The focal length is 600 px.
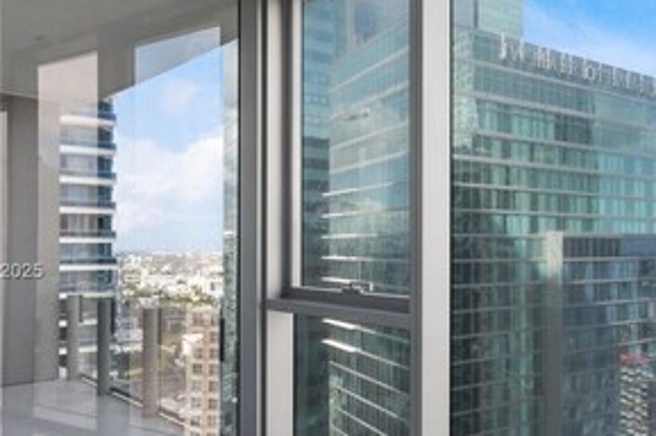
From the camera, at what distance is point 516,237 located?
1.96 metres

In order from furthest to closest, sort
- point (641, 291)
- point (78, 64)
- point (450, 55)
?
point (78, 64)
point (450, 55)
point (641, 291)

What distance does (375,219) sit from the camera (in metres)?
2.53

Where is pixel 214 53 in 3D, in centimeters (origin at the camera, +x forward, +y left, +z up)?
(303, 46, 73)

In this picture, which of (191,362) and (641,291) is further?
(191,362)

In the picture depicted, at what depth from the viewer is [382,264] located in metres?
2.47

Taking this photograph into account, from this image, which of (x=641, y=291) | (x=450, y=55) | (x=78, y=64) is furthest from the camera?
(x=78, y=64)

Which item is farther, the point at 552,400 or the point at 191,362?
the point at 191,362

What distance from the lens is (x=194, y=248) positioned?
2.92 metres

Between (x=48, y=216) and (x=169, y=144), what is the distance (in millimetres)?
569

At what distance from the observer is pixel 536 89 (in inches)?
76.4

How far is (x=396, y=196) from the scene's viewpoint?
2425mm

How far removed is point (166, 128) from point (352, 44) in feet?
2.86

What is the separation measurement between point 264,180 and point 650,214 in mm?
1858

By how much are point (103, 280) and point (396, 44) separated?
1.49 meters

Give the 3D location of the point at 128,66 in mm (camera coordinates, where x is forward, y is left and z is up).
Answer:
(2777, 748, 590)

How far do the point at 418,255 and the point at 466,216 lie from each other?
0.22 metres

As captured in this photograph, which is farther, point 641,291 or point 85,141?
point 85,141

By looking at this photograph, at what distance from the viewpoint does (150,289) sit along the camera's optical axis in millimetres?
2781

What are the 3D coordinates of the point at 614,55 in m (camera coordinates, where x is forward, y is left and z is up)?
(1.71, -0.86, 0.49)

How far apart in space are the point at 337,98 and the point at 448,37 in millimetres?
698

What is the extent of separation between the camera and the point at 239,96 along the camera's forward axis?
3071 millimetres

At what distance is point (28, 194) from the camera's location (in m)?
2.49
